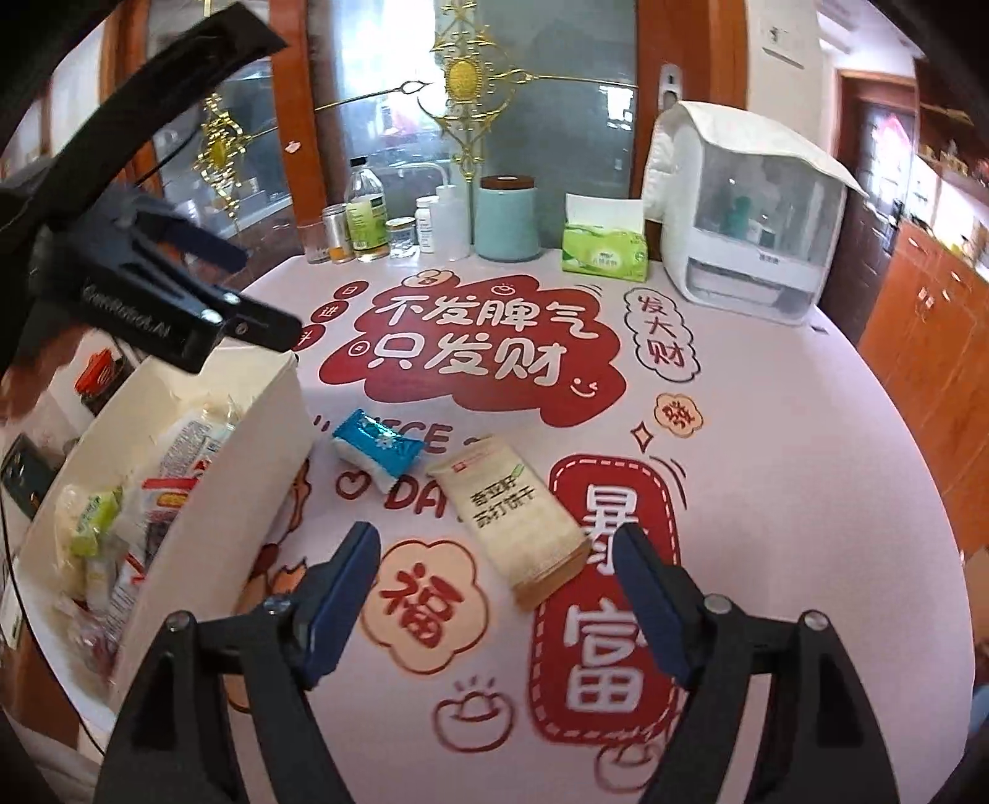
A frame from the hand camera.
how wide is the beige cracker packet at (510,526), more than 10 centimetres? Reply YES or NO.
NO
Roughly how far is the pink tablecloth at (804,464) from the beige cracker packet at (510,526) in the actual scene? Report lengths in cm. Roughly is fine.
about 28 centimetres
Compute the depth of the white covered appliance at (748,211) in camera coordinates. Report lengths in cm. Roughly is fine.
about 36 centimetres
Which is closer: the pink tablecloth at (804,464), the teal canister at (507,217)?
the pink tablecloth
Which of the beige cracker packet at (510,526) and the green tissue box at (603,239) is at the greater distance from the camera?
the green tissue box
